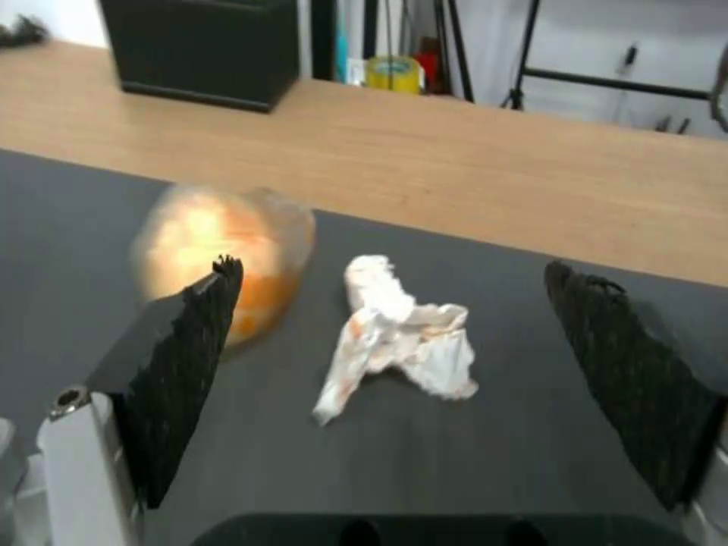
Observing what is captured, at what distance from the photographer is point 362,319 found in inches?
6.86

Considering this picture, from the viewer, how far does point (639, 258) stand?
0.968 ft

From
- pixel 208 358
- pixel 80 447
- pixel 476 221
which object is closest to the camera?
pixel 80 447

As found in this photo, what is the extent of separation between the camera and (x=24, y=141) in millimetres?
347

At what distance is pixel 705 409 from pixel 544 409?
0.14 metres

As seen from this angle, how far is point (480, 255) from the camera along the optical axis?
27.4cm

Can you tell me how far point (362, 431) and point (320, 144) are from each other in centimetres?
25.3

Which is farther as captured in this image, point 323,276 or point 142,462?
point 323,276

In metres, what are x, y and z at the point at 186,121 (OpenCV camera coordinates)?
(-0.195, -0.122, 0.397)

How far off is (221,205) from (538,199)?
275 mm

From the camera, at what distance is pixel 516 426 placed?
191mm

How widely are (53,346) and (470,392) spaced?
23.1 cm

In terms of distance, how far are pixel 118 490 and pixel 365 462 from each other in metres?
0.12

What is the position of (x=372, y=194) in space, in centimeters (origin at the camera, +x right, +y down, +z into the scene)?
(0.6, -5.1, 32.4)

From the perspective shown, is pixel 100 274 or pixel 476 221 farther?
pixel 476 221

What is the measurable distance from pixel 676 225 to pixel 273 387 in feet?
1.20

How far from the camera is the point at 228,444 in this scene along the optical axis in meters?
0.17

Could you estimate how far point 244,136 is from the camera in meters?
0.38

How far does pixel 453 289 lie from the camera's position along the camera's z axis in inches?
9.82

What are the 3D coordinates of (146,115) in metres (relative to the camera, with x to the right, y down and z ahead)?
(-0.239, -0.128, 0.399)

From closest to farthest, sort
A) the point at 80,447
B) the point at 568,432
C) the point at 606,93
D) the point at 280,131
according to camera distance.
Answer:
the point at 80,447 < the point at 568,432 < the point at 280,131 < the point at 606,93

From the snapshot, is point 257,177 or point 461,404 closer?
point 461,404

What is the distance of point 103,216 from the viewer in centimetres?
27.8
